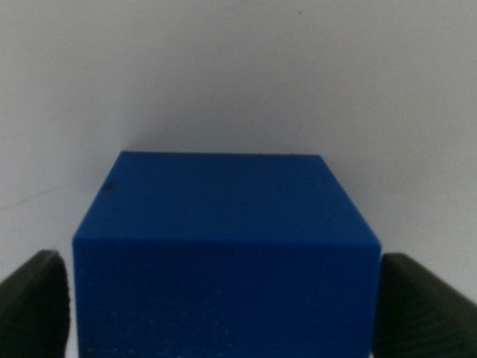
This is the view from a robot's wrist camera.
Looking at this frame, how far are the fingertips from the blue cube (centimeters)? Answer: 2.8 centimeters
